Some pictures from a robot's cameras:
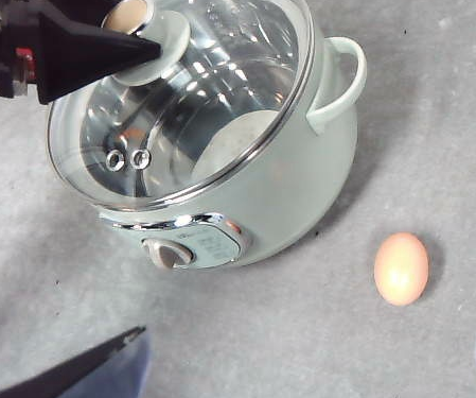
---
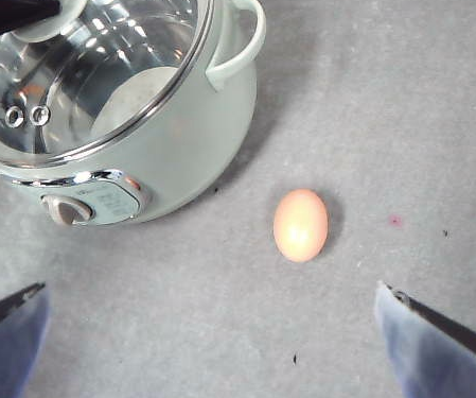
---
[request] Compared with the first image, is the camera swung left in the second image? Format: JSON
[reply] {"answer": "no"}
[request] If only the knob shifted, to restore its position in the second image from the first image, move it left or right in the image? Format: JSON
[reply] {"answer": "left"}
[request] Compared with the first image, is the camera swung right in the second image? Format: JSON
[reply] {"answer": "yes"}
